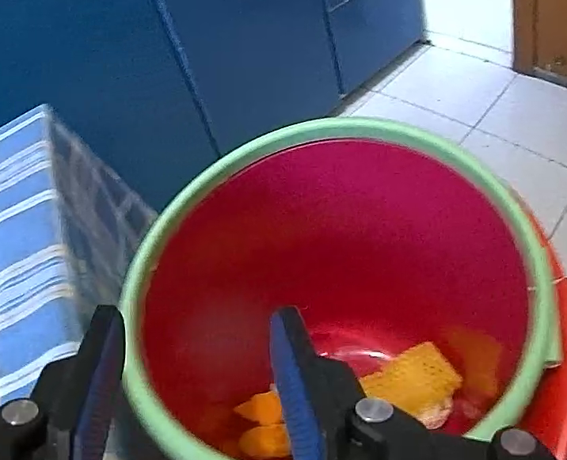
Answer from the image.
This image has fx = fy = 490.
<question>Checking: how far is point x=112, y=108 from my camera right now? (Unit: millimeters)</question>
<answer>784 millimeters</answer>
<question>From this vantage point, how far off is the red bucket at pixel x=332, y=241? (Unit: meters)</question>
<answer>0.392 meters</answer>
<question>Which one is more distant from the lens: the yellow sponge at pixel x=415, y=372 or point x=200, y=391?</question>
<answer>The yellow sponge at pixel x=415, y=372</answer>
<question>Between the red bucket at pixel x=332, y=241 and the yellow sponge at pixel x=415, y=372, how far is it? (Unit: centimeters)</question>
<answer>13.8 centimeters</answer>
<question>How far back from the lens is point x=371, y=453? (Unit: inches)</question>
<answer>3.0 inches</answer>
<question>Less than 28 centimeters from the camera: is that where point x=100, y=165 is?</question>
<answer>No</answer>
